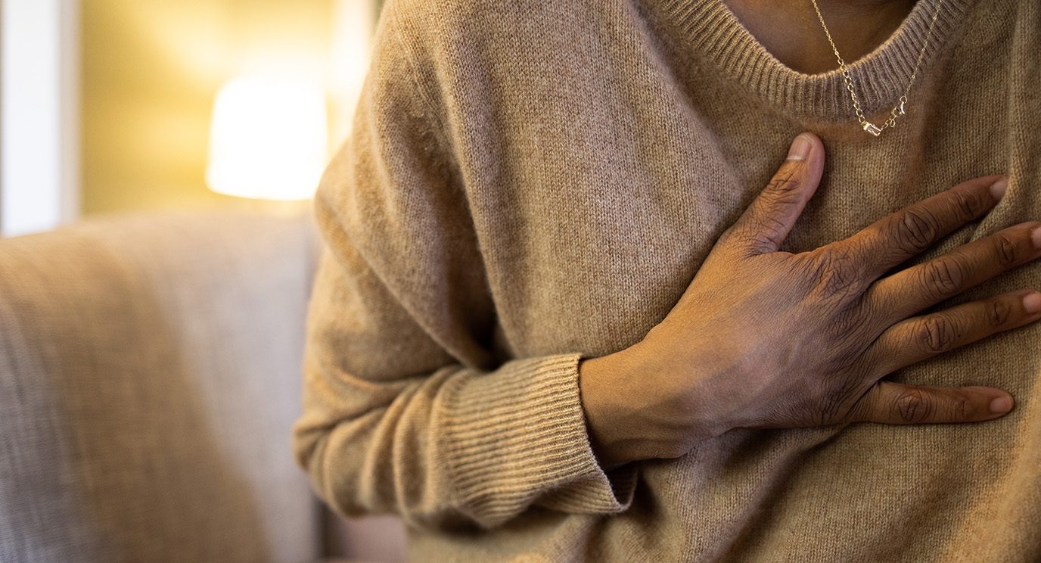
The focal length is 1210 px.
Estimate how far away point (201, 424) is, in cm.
112.4
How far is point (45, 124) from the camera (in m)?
1.89
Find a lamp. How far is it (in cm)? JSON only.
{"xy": [268, 138], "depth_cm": 243.9}
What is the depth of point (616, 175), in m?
0.79
